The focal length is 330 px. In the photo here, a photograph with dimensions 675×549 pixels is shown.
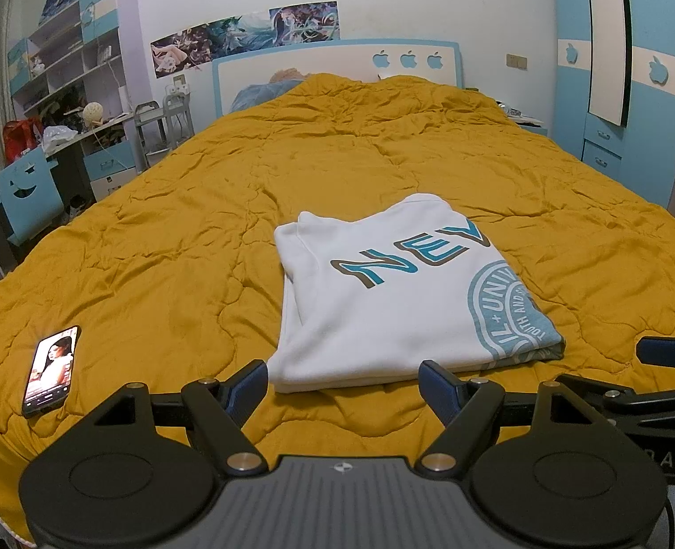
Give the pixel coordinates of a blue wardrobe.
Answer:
(628, 101)

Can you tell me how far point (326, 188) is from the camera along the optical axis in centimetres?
65.1

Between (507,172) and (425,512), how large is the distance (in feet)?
2.47

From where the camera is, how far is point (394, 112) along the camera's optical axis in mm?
1321

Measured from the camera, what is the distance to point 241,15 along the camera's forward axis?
61.83 inches

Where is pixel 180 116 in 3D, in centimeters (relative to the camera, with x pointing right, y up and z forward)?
(-102.6, 103.6, 180.0)

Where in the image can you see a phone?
[49,369]

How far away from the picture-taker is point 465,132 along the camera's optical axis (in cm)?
101.1

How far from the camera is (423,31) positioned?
5.305ft

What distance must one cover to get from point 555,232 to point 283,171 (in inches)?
24.27

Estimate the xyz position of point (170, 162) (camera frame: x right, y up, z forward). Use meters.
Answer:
(-0.564, 0.382, 0.963)

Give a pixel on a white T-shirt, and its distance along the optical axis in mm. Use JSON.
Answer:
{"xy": [385, 296], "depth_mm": 286}

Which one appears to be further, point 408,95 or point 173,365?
point 408,95

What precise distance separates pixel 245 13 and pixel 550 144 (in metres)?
1.92

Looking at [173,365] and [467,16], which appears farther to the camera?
[467,16]

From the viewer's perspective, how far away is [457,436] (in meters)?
0.07

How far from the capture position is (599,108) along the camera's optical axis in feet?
4.30

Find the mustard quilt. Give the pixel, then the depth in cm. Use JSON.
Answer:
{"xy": [207, 221], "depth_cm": 55.8}

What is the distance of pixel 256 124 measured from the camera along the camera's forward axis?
4.124ft

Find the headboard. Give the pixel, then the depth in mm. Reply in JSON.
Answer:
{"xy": [340, 65], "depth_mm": 1748}

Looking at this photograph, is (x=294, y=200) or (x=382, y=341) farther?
(x=294, y=200)

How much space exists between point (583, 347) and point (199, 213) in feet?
2.09
